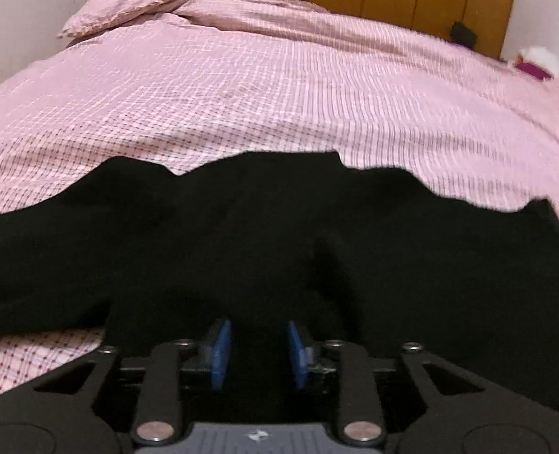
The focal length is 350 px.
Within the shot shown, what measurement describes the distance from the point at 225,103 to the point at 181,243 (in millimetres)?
240

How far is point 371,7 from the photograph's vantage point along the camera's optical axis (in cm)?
230.2

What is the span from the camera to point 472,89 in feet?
2.251

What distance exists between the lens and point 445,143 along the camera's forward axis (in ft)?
1.291

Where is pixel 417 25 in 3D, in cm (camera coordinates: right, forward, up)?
(109.6, 232.2, 160.0)

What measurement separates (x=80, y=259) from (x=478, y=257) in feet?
0.937

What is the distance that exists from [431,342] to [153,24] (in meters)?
0.955

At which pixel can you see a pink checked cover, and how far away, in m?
(260, 90), 0.452 m

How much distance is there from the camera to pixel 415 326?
18.3 cm

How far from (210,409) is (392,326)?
0.103 m

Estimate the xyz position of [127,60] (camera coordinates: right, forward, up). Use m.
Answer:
(-0.271, 0.558, 0.311)

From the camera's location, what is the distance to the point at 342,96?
46.4cm

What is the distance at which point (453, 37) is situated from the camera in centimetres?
228.2

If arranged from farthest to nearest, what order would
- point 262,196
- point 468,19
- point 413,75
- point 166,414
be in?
point 468,19 → point 413,75 → point 262,196 → point 166,414

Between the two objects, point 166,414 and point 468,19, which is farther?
point 468,19

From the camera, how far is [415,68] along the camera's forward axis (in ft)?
2.368

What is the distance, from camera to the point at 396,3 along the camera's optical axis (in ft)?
7.350

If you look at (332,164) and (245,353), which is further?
(332,164)
